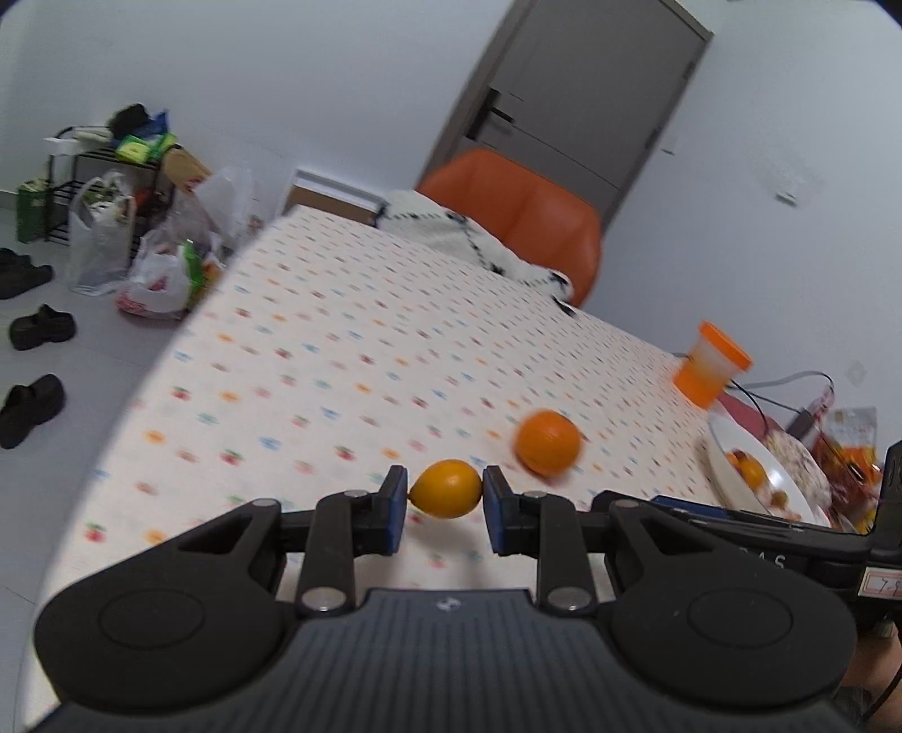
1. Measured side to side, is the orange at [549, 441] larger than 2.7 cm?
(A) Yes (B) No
(A) Yes
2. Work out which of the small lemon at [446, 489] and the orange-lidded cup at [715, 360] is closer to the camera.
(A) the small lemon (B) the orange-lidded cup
(A) the small lemon
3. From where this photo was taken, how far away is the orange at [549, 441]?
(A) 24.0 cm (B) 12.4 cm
(A) 24.0 cm
